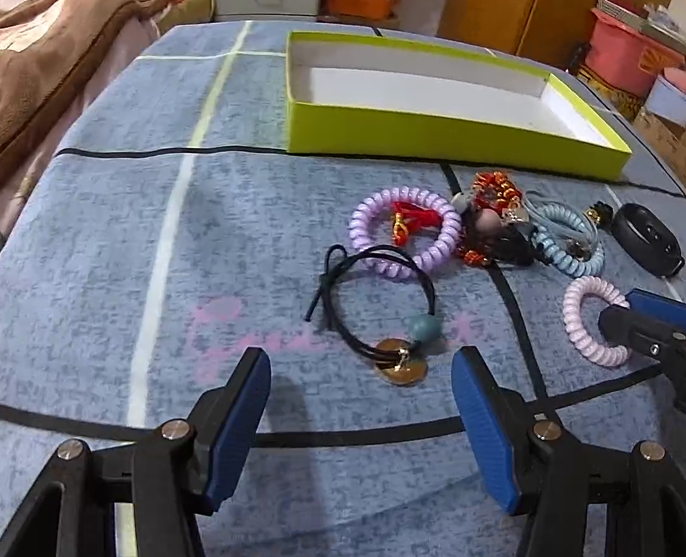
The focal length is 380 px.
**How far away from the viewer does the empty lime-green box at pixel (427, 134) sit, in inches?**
8.3 in

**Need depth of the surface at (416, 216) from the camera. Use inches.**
7.2 in

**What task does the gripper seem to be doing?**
Picking up small accessories, probably to box them

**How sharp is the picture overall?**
Slightly soft and grainy

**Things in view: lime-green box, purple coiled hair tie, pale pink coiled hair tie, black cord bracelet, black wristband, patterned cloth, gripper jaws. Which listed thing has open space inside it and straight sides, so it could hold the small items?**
Box

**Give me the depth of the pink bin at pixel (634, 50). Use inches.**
27.5 in

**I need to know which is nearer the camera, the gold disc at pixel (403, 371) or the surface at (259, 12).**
the gold disc at pixel (403, 371)

